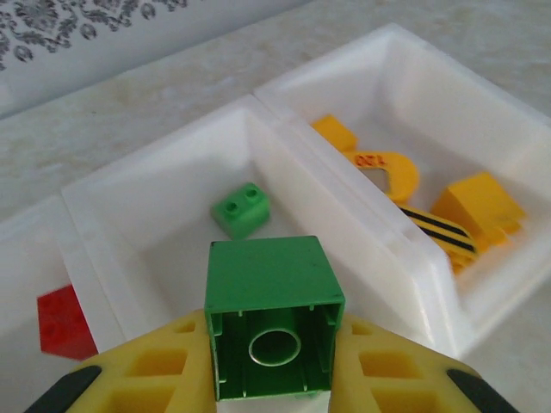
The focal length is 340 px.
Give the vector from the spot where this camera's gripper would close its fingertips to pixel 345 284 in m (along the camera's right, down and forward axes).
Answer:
(0.046, 0.012, 0.116)

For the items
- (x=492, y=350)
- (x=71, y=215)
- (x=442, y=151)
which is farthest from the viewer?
(x=442, y=151)

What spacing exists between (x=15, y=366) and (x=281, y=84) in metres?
0.238

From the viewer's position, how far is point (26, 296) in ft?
0.657

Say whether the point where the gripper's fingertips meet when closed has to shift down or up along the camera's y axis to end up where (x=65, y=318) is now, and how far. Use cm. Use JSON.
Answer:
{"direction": "down", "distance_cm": 2.4}

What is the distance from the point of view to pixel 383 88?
264mm

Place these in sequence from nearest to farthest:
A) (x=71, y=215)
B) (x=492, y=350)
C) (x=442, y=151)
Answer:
(x=71, y=215), (x=492, y=350), (x=442, y=151)

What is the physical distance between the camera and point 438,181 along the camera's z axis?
0.849 ft

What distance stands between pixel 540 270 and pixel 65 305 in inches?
10.42

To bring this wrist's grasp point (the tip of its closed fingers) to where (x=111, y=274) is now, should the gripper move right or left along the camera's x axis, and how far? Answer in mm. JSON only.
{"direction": "left", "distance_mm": 72}

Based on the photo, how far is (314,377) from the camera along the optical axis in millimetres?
66

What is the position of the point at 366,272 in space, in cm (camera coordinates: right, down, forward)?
(5.0, 3.3, 17.5)

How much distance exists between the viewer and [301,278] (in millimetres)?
83

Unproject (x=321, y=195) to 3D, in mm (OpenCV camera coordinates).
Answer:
(27, -7, 175)

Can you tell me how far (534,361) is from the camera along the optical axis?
0.195m

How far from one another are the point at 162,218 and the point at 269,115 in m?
0.098

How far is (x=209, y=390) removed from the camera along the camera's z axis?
0.189 ft

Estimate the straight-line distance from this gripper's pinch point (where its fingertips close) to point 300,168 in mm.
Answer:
104

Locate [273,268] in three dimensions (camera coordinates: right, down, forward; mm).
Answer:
(1, 15, 88)

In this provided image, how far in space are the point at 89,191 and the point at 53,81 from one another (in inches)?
8.97

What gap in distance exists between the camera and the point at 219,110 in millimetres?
200

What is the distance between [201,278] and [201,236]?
3.1 cm

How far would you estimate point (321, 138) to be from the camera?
185mm

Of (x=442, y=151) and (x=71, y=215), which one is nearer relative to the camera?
(x=71, y=215)

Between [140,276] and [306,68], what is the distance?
0.160 metres

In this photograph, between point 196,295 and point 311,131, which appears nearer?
point 311,131

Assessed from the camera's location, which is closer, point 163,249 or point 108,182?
point 108,182
